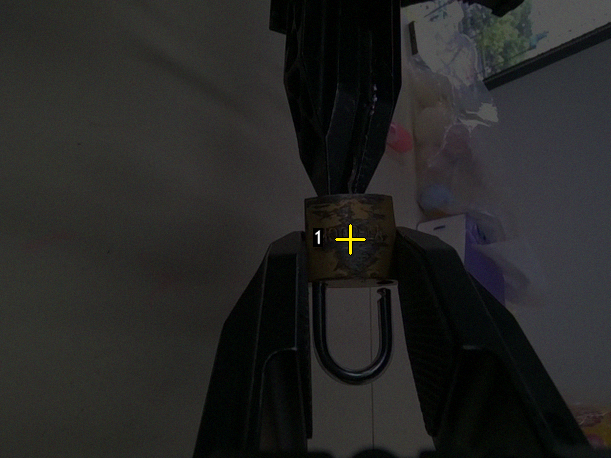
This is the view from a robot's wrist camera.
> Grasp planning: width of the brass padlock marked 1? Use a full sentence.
The width across the brass padlock marked 1 works out to 2.2 centimeters.
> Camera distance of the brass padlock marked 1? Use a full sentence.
The distance from the camera to the brass padlock marked 1 is 9.2 centimeters.
